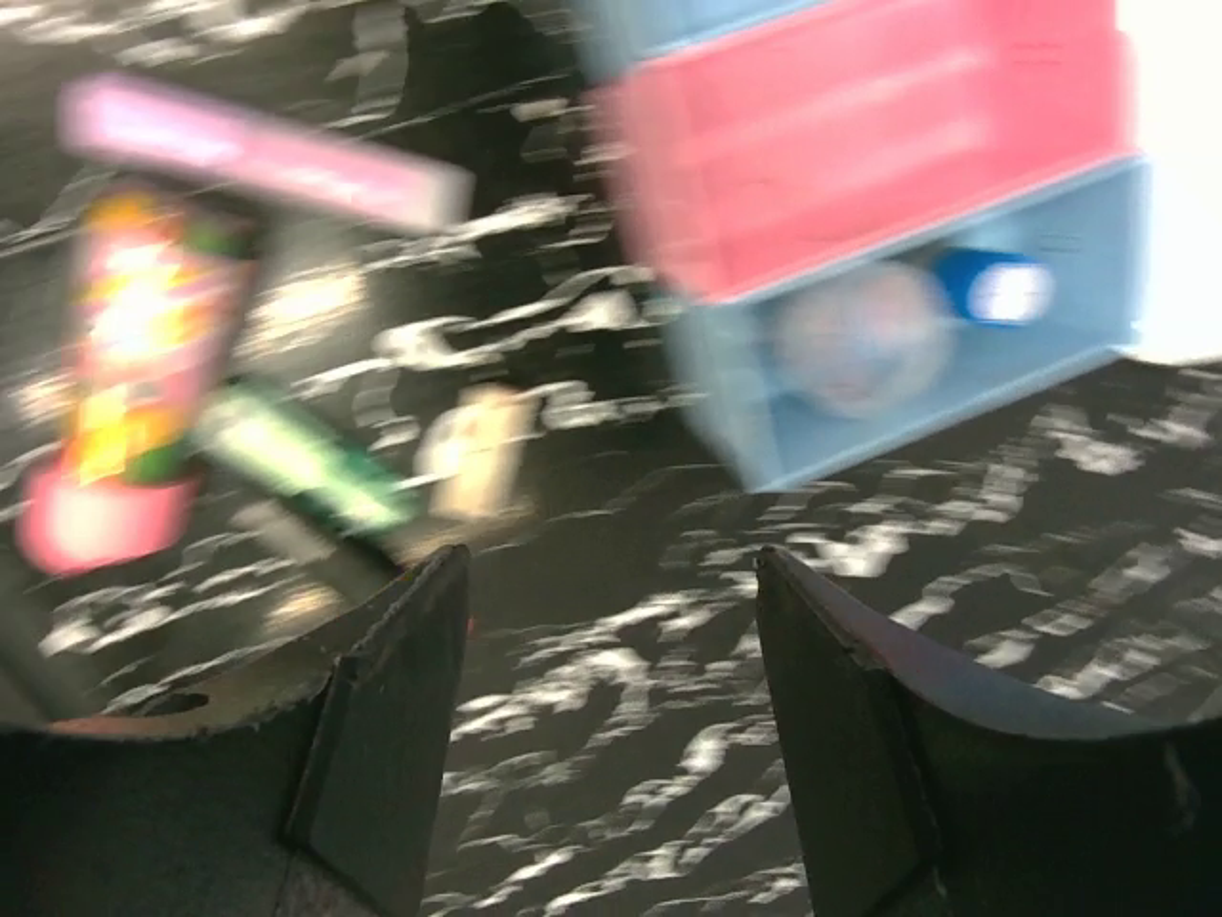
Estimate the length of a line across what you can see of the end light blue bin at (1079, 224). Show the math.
Real span ≈ 18.3 cm
Edge pixels: (689, 408), (1137, 267)
Span in pixels = √((1137 - 689)² + (408 - 267)²) = 470 px
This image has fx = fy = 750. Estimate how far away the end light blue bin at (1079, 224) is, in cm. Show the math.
Distance = focal length · real span / span in pixels = 750 · 18.3 / 470 = 29.2 cm
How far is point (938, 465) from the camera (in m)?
0.38
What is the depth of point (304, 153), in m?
0.25
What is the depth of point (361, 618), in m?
0.11
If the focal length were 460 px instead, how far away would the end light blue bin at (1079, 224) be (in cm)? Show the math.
Distance = focal length · real span / span in pixels = 460 · 18.3 / 470 = 17.9 cm
